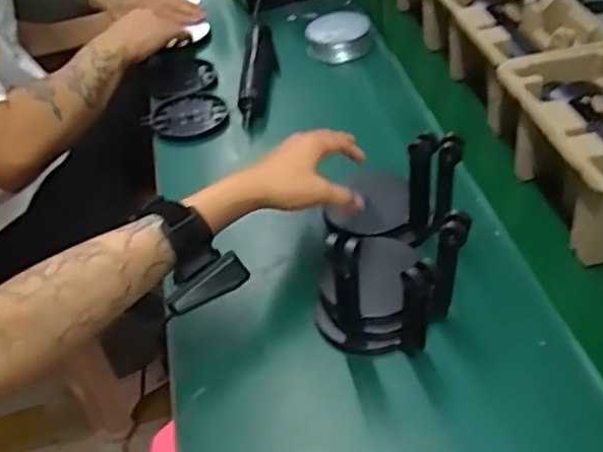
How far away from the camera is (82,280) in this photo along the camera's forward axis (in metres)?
0.454

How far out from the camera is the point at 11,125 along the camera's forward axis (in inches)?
27.80

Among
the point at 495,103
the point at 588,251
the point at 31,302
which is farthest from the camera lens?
the point at 495,103

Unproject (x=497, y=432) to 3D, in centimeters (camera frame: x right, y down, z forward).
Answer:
(16.4, 17.2, 51.0)

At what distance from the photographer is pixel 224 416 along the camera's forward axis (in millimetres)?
514

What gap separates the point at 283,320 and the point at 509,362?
0.780ft

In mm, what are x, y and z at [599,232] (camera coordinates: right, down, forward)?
(282, 6, 582)

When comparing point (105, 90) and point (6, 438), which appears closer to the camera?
point (105, 90)

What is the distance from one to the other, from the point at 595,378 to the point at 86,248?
0.423 metres

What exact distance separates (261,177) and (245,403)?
0.629 ft

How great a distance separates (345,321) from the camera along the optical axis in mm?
547

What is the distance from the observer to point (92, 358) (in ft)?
4.136

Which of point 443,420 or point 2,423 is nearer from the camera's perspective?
point 443,420

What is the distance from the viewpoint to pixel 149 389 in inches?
50.28

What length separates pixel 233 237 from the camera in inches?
24.35

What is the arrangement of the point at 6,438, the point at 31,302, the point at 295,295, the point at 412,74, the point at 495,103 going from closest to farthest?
1. the point at 31,302
2. the point at 295,295
3. the point at 495,103
4. the point at 412,74
5. the point at 6,438

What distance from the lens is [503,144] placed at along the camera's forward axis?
0.764 meters

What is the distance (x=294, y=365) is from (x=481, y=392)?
163mm

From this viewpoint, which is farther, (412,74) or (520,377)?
(412,74)

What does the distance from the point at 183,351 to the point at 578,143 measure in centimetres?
40.1

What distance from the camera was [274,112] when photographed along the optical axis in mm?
914

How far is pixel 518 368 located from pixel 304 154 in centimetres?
26.4

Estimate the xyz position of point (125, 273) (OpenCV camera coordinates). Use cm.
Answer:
(-13.1, 3.6, 47.4)
